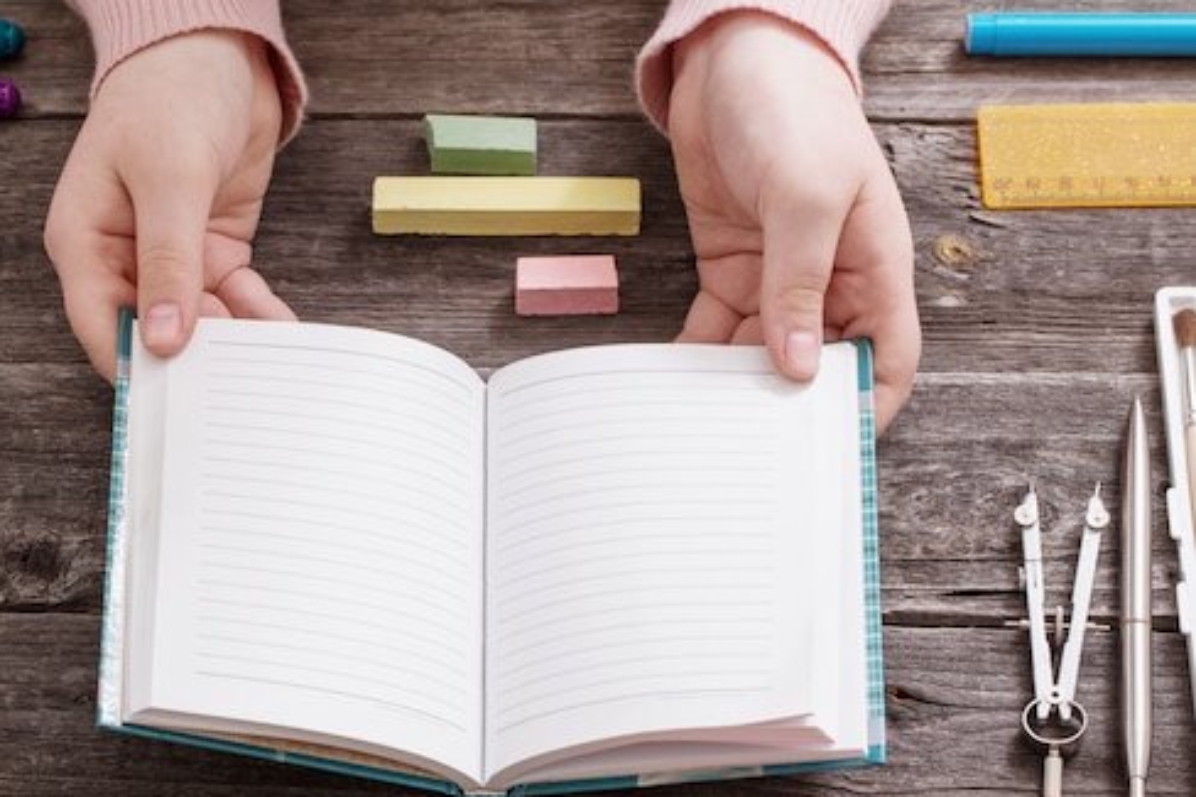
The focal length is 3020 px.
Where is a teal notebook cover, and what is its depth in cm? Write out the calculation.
Pixel: (437, 783)
Opposite edges: (106, 629), (878, 658)
Apparent size = √((878 − 106)² + (658 − 629)²) = 773 px
True size ≈ 25.3 cm
Depth = focal length × true size / apparent size = 3020 × 25.3 / 773 = 98.8 cm
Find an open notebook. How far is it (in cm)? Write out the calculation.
Pixel: (496, 557)
Opposite edges: (113, 535), (871, 579)
Apparent size = √((871 − 113)² + (579 − 535)²) = 759 px
True size ≈ 24.7 cm
Depth = focal length × true size / apparent size = 3020 × 24.7 / 759 = 98.3 cm
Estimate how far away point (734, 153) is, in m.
1.032
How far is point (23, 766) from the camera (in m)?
1.018
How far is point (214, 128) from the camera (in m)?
1.033
